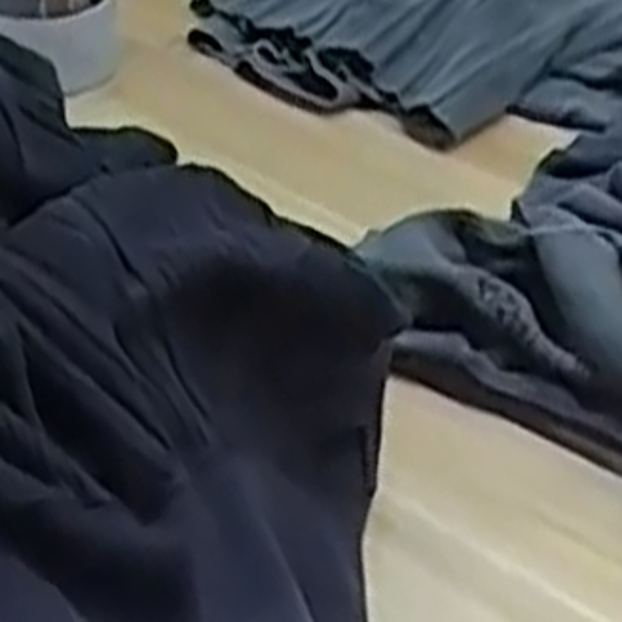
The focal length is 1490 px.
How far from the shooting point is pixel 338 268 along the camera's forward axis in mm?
554

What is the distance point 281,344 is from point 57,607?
0.137 metres

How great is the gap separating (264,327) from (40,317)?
8.0 centimetres

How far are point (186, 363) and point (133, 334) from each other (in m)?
0.022

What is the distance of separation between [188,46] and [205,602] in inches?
18.99

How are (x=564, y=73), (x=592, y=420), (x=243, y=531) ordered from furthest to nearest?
1. (x=564, y=73)
2. (x=592, y=420)
3. (x=243, y=531)

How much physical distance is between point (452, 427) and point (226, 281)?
0.176 metres

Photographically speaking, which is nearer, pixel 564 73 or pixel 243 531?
pixel 243 531

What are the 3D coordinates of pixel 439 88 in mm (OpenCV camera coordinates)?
(68, -119, 824)

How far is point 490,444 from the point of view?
64.4cm

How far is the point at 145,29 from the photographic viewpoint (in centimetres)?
85.3

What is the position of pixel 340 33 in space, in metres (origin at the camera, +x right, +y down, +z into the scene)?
(0.016, -0.156, 0.866)

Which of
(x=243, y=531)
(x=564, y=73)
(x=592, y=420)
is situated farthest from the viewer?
(x=564, y=73)

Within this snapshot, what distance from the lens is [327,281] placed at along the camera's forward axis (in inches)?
21.77

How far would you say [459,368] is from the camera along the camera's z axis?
0.650 meters

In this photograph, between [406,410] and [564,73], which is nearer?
[406,410]

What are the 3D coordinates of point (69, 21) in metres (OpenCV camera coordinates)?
(-0.133, -0.157, 0.829)

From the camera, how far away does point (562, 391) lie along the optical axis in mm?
637

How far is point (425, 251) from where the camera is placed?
691 mm

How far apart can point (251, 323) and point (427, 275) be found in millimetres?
165

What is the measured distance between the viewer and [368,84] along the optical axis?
0.837 metres

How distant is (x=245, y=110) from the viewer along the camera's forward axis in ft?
3.044

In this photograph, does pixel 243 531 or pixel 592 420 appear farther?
pixel 592 420
